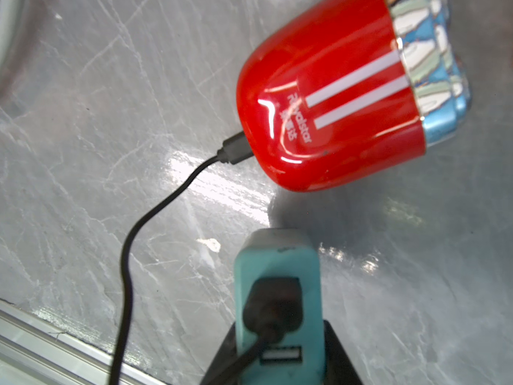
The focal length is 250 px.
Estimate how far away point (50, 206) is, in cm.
15.6
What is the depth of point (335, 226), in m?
0.12
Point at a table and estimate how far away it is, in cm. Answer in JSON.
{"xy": [49, 128], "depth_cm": 14.0}
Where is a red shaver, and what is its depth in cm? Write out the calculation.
Pixel: (329, 89)
Edges: (241, 121), (448, 43)
Size in the image = √((448 - 241)² + (121 - 43)²) = 221 px
True size ≈ 6.4 cm
Distance = focal length × true size / size in the image = 250 × 6.4 / 221 = 7.2 cm
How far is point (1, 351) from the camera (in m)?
0.22
